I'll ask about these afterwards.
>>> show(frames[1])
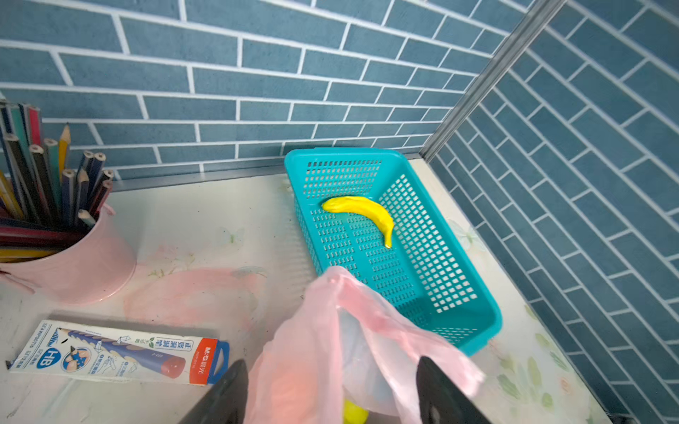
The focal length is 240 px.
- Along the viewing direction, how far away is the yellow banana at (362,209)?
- 49.7 centimetres
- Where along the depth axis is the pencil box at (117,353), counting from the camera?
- 26.9 centimetres
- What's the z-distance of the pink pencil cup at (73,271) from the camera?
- 23.4 centimetres
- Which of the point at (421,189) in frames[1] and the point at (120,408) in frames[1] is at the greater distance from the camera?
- the point at (421,189) in frames[1]
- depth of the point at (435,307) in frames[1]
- 44.8 centimetres
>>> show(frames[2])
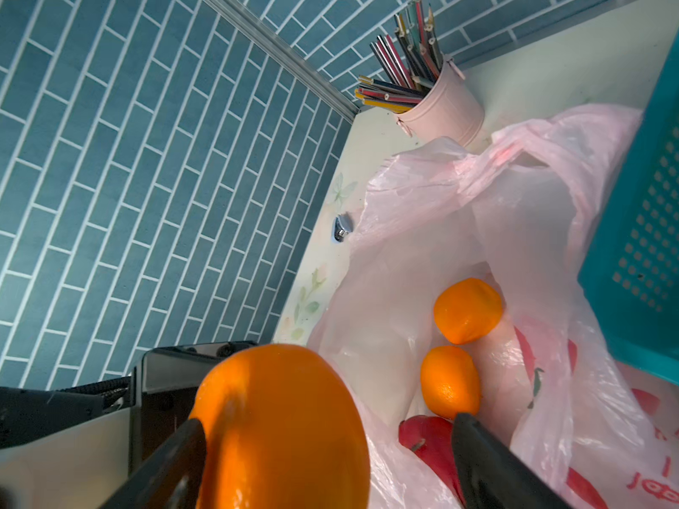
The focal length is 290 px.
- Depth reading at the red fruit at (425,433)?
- 29.0 centimetres
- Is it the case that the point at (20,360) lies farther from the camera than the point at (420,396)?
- yes
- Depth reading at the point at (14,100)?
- 48.1 centimetres
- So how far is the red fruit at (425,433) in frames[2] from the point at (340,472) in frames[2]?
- 25.0 centimetres
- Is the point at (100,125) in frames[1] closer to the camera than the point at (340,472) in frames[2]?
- no
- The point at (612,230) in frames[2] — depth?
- 22.1 centimetres
